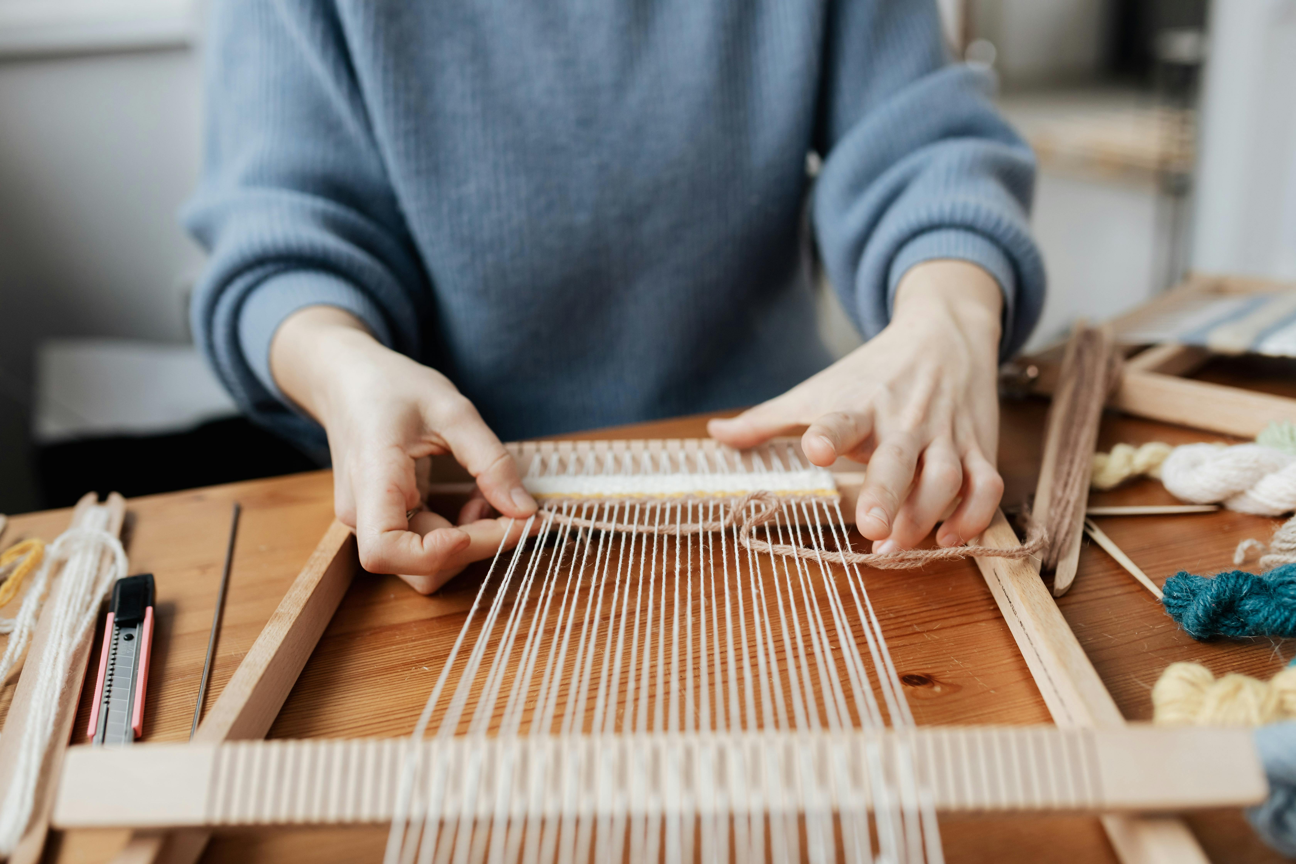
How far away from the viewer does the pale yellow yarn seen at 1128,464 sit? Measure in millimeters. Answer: 620 mm.
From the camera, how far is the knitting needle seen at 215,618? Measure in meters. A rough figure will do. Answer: 0.55 m.
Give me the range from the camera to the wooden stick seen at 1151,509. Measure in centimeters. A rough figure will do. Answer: 59 cm.
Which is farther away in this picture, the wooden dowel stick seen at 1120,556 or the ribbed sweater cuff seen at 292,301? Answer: The ribbed sweater cuff.
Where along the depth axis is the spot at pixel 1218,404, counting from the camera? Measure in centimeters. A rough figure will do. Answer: 67 cm.
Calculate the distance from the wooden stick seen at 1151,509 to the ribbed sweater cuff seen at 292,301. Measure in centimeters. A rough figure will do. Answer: 55 cm.
